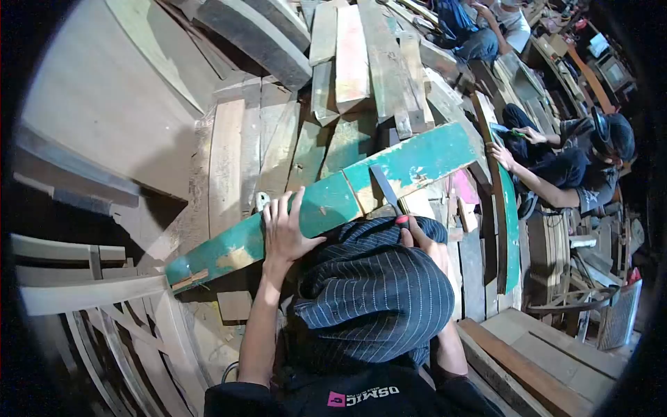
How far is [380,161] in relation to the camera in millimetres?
417

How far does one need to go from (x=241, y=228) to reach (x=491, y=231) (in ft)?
3.235

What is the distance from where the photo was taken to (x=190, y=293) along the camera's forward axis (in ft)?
1.643

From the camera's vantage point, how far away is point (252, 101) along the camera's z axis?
0.679 meters

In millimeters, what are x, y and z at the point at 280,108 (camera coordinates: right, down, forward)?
(-214, -361, 704)

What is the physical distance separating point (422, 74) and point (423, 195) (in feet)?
1.593

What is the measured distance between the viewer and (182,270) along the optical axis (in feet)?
1.538

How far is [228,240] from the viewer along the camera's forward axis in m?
0.455

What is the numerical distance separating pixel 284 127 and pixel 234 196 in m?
0.296

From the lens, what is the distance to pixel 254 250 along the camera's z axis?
0.436 metres

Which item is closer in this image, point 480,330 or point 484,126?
point 480,330

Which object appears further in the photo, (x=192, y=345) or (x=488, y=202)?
(x=488, y=202)

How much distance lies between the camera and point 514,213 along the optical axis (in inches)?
26.27

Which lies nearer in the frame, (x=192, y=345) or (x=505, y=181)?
(x=192, y=345)

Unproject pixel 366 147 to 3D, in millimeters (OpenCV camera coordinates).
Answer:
(70, -148, 513)

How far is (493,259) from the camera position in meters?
0.755

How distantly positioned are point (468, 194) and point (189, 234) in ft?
3.498

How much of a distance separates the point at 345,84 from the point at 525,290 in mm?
1299

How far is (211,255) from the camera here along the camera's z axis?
456mm

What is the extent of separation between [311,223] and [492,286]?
87.2cm

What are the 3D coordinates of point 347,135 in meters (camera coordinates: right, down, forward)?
(0.023, -0.184, 0.529)

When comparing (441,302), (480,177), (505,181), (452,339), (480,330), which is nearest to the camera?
(441,302)

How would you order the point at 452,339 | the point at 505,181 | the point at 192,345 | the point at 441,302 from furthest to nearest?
the point at 505,181
the point at 192,345
the point at 452,339
the point at 441,302
